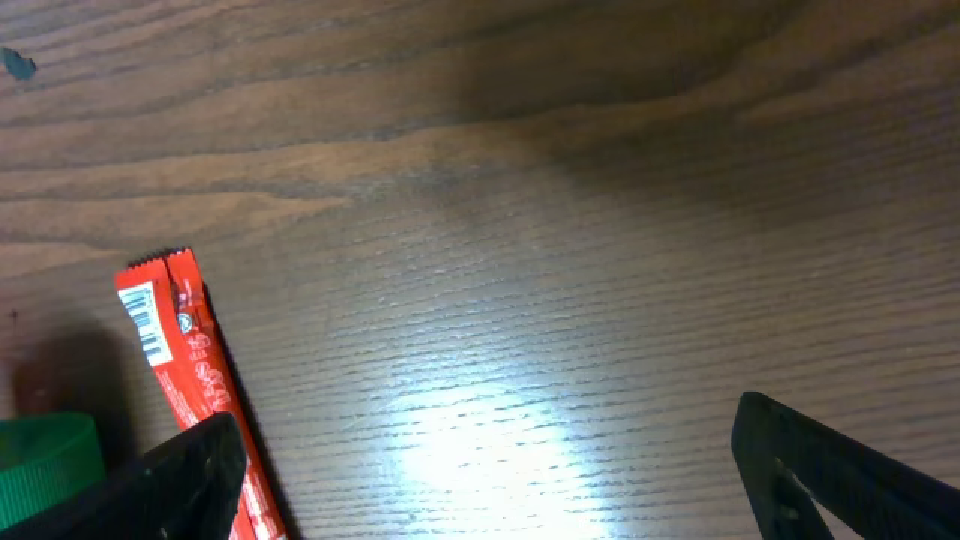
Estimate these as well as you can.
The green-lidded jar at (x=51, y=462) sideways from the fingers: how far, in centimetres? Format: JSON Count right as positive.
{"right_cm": -15}
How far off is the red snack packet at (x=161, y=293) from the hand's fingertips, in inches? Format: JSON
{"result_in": 6}
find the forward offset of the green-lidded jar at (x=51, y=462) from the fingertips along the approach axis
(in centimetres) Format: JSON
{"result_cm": 6}
